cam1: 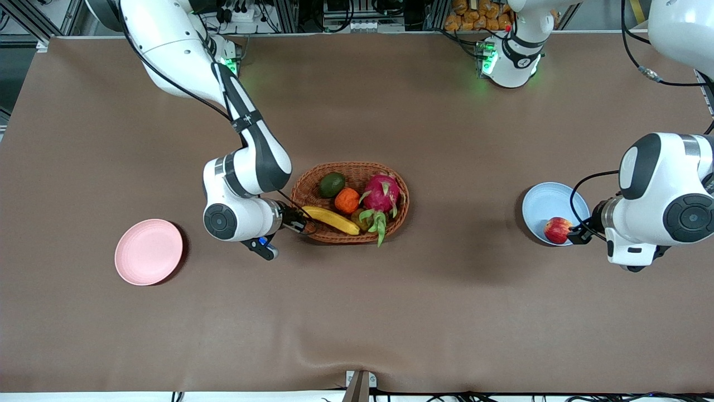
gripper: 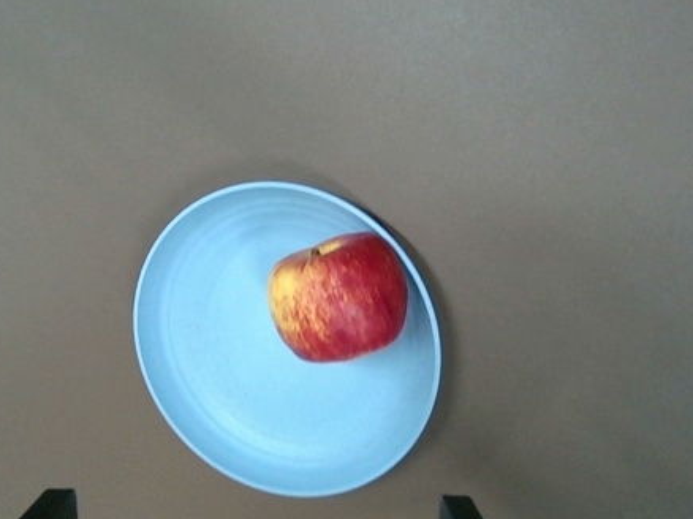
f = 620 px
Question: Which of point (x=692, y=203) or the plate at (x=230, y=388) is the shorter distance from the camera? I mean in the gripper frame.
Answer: Point (x=692, y=203) is closest.

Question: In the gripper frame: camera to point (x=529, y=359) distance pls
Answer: 35.2cm, roughly.

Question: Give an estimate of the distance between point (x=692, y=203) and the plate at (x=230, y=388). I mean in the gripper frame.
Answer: Looks like 28.5cm.

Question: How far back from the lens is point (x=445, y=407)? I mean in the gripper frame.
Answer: Its depth is about 37.1cm.

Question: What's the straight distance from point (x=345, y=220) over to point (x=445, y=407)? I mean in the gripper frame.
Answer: I get 12.8cm.

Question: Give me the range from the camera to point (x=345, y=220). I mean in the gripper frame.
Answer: It's about 35.5cm away.

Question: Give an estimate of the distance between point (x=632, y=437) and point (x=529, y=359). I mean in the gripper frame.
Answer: Roughly 6.9cm in a straight line.

